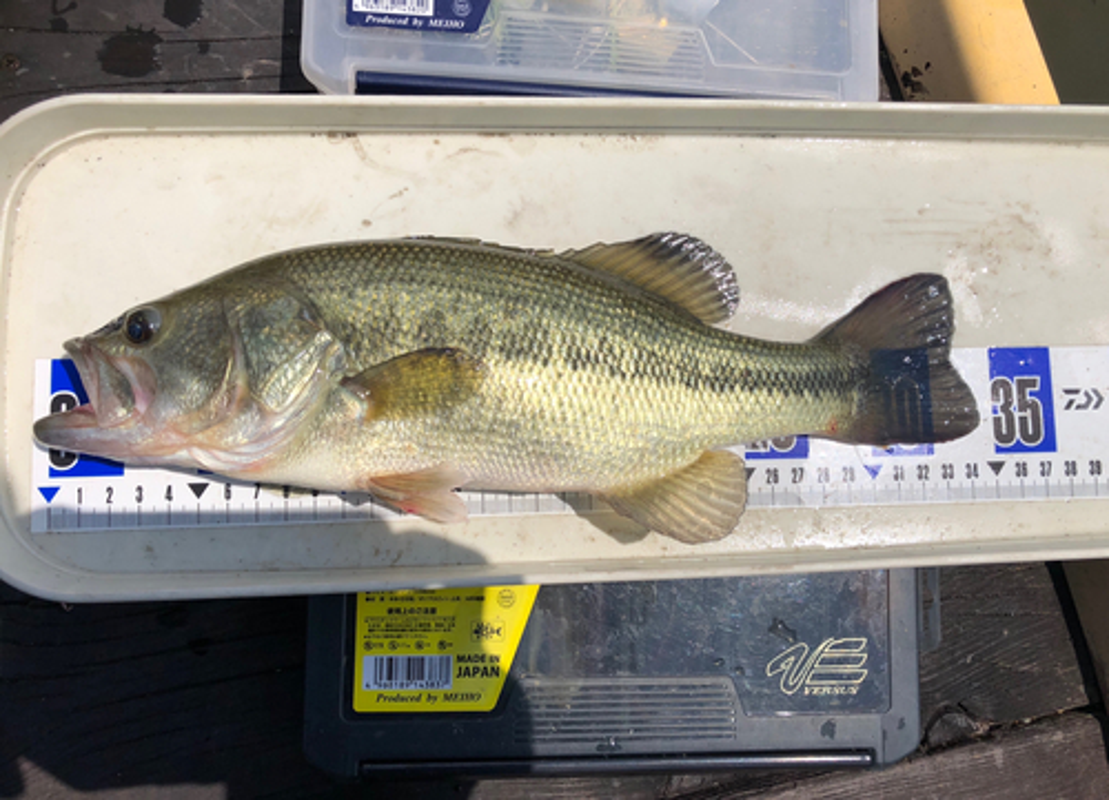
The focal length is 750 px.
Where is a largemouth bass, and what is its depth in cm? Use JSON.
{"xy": [502, 380], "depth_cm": 25.9}
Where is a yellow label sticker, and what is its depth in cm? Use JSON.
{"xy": [438, 648], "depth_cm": 31.6}
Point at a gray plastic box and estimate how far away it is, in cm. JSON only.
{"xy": [655, 681], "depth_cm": 32.0}
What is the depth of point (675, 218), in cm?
32.9
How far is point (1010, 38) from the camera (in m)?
0.36
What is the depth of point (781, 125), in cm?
32.9
